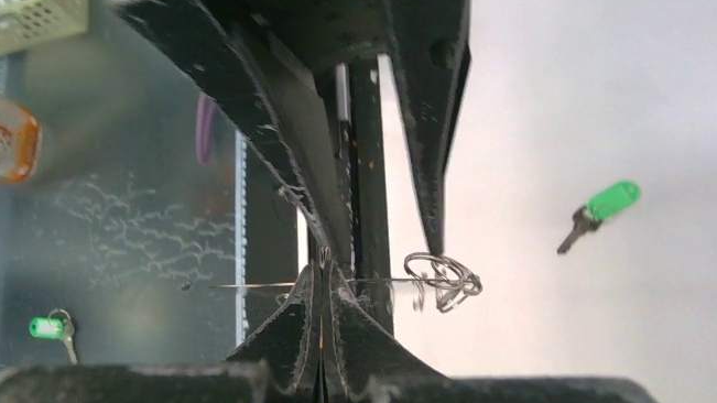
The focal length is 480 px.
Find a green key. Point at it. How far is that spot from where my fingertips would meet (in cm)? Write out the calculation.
Where the fingertips would meet: pixel (321, 273), depth ≈ 14.9 cm
Green key: pixel (616, 199), depth ≈ 43.9 cm
Ahead = object depth - fingertip depth = 43.9 - 14.9 = 29.0 cm
Right of the fingertips ≈ 27.1 cm
Down from the fingertips ≈ -3.5 cm
Straight-line distance = √(ahead² + right² + down²) = √(29.0² + 27.1² + (-3.5)²) = 39.8 cm
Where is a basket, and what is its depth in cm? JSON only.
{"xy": [45, 18], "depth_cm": 57.7}
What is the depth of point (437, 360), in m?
0.454
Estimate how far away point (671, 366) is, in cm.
41.0
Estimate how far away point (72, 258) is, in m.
0.557
